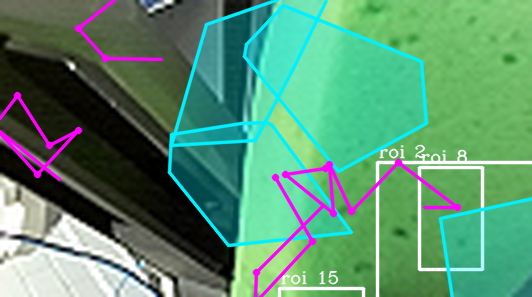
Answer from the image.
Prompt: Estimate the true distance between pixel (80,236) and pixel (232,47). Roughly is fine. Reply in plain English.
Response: Pixel (80,236) and pixel (232,47) sit about 99 centimeters from each other.

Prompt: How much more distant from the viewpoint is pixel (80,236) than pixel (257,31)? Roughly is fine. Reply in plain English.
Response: Behind pixel (257,31), at a greater camera distance, sits pixel (80,236), by 71 centimeters.

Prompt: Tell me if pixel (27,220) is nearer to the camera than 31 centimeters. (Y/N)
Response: N.

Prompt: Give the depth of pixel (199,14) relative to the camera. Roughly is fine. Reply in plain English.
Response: Seen from the camera, pixel (199,14) lies at a depth of 44 centimeters.

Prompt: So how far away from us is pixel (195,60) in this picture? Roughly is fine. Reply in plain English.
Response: The distance from the camera to pixel (195,60) is 45 centimeters.

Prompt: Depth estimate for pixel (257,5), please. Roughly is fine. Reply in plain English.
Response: The camera sees pixel (257,5) at a depth of 45 centimeters.

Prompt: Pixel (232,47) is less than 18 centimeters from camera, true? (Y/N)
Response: N.

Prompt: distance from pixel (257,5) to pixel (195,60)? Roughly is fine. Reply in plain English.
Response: Going straight from pixel (257,5) to pixel (195,60) covers 10 centimeters.

